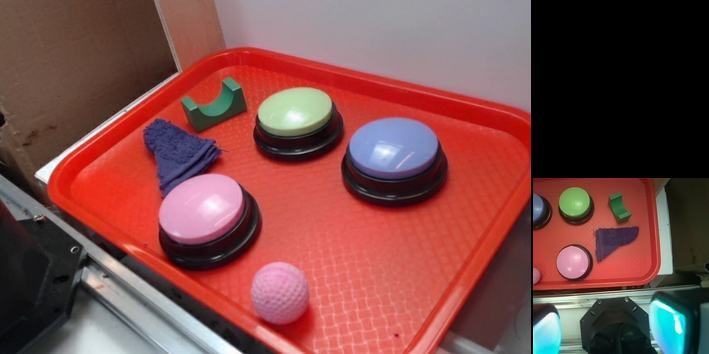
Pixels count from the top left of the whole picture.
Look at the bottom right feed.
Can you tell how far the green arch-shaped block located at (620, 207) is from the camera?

0.285 m

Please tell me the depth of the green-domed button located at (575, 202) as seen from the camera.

0.267 m

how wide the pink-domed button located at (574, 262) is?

0.077 m

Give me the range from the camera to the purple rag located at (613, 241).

0.287 m

